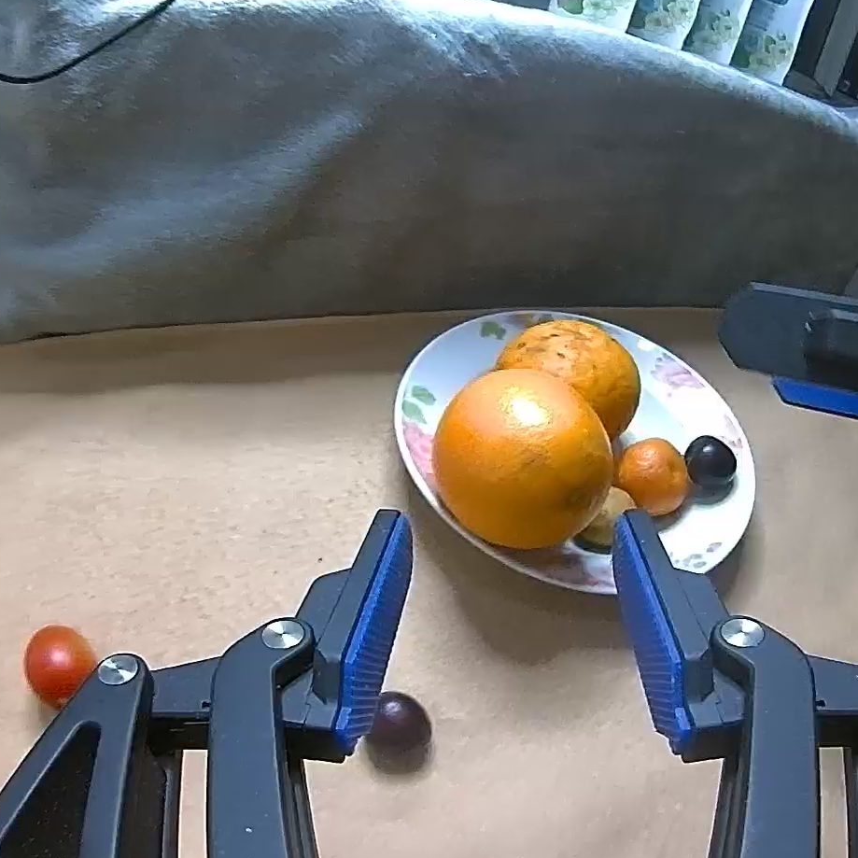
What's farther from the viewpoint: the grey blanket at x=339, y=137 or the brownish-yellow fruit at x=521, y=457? The grey blanket.
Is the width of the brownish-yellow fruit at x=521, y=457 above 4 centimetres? Yes.
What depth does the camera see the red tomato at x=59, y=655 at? 13.2 centimetres.
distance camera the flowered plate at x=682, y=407 31.1 centimetres.
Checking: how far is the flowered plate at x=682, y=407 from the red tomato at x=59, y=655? 31.7 centimetres.
